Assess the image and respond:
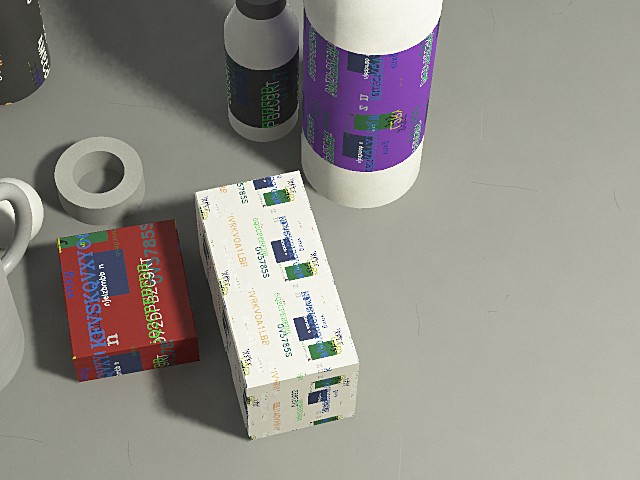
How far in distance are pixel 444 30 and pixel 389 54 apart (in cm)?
21.4

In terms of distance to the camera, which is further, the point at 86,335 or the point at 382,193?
the point at 382,193

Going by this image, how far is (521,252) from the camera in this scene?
0.891m

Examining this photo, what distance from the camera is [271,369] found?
0.769 meters

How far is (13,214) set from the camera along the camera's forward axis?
0.853 meters

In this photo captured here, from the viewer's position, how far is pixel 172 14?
0.986 metres

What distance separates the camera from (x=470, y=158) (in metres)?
0.928

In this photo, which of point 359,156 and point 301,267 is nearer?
point 301,267

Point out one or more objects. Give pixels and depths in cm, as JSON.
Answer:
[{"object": "box", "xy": [127, 300], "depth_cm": 83.2}]

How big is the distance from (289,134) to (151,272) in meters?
0.149

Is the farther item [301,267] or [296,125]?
[296,125]

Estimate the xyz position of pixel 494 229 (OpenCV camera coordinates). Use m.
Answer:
(0.108, -0.007, 0.900)

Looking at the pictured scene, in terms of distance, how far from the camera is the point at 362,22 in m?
0.757

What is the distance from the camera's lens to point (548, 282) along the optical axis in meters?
0.880

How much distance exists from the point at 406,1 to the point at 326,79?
0.269ft

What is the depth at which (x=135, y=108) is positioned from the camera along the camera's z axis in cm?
94.3

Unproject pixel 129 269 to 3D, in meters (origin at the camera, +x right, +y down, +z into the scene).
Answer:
(-0.111, 0.017, 0.843)

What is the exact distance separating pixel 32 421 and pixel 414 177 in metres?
0.278
